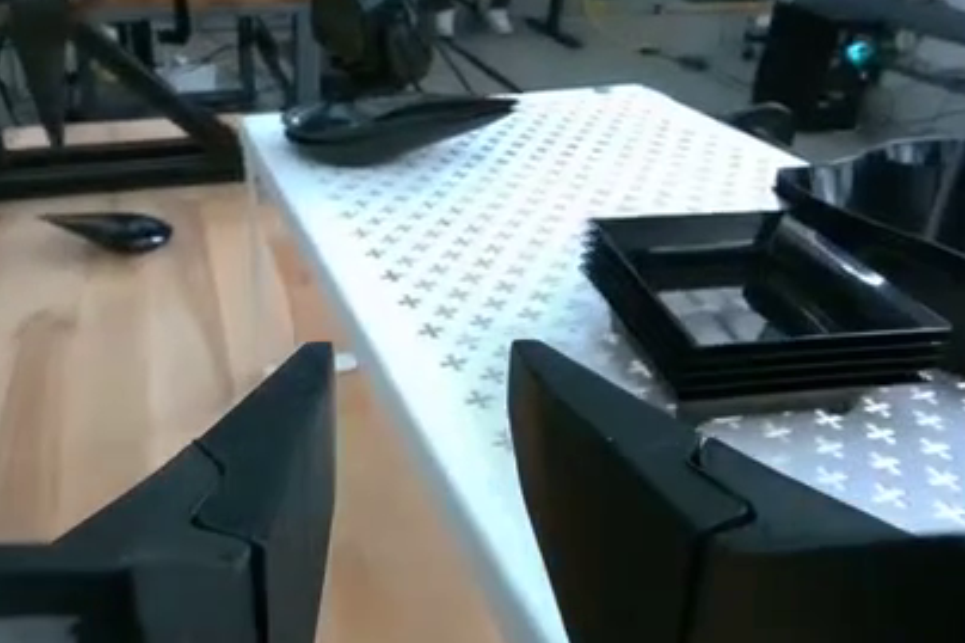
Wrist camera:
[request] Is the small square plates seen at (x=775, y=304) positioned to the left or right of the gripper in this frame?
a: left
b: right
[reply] b
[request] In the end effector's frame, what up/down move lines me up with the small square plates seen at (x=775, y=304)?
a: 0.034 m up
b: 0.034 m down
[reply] b
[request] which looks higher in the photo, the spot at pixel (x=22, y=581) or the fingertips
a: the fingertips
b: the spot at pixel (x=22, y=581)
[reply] a
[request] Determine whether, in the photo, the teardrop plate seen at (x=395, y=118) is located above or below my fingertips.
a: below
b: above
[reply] b
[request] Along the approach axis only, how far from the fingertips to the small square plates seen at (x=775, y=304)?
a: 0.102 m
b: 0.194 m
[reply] a
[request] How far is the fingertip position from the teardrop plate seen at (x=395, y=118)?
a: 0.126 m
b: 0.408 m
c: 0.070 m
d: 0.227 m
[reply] d
